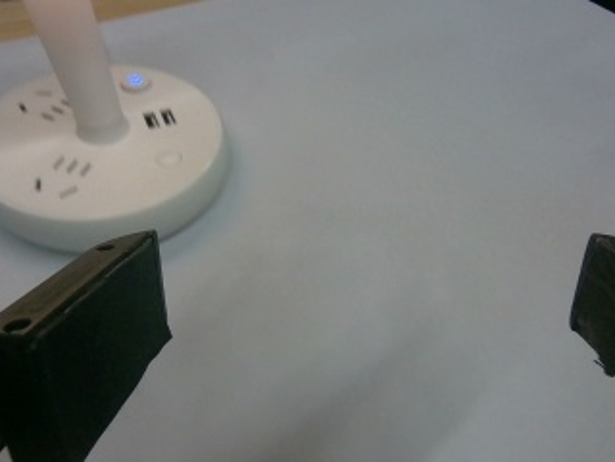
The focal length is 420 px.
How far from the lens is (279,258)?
21.4cm

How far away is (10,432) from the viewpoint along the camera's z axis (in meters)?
0.063

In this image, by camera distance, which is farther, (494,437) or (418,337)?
(418,337)

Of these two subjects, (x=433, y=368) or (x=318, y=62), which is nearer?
(x=433, y=368)

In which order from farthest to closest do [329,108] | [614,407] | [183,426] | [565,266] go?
[329,108], [565,266], [614,407], [183,426]

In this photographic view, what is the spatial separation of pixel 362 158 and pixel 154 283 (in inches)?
7.83

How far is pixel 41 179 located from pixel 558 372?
25.4cm

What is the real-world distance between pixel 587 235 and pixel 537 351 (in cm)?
9.6

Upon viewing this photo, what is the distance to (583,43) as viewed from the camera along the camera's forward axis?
402 millimetres

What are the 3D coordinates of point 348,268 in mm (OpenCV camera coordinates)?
(22, 19, 215)

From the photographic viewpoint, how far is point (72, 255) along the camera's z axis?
0.200m

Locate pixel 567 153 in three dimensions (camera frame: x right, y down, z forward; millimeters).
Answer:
(192, -57, 295)

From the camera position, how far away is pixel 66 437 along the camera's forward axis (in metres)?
0.064

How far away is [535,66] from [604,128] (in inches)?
3.37

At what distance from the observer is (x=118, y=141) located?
20.7cm

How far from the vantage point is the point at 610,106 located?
33.9 centimetres

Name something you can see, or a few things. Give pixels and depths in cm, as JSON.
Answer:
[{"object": "stem", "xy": [75, 66], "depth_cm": 17.4}]

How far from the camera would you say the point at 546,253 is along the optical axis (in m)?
0.237
